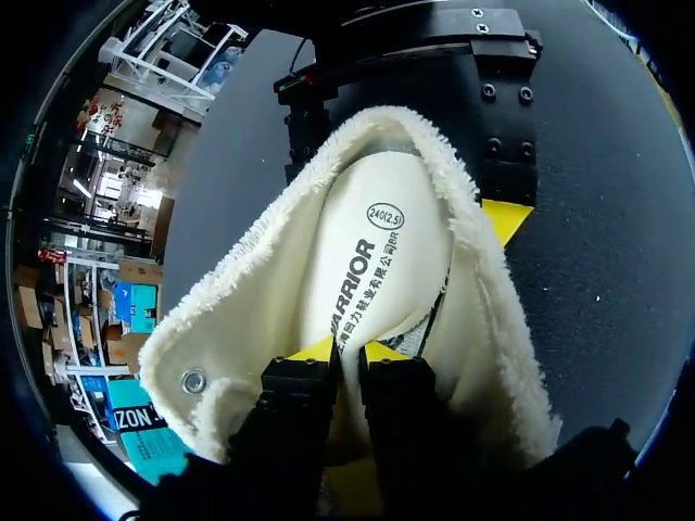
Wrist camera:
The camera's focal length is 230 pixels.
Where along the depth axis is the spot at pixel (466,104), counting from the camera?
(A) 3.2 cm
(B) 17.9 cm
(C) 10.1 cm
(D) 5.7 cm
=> C
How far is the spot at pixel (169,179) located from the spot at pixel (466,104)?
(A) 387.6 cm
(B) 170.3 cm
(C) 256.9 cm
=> A
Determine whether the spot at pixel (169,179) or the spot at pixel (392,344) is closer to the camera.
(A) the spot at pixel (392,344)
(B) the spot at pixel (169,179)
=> A
